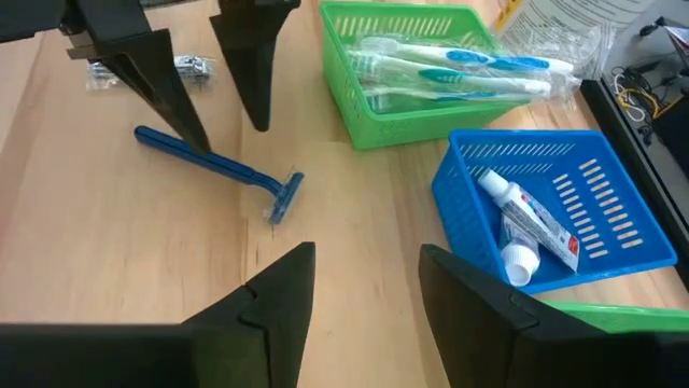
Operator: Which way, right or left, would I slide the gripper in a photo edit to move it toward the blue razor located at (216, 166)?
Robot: left
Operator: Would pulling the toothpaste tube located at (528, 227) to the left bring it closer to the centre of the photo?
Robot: yes
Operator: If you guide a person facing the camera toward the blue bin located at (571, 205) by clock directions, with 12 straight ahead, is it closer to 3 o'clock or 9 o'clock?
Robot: 9 o'clock
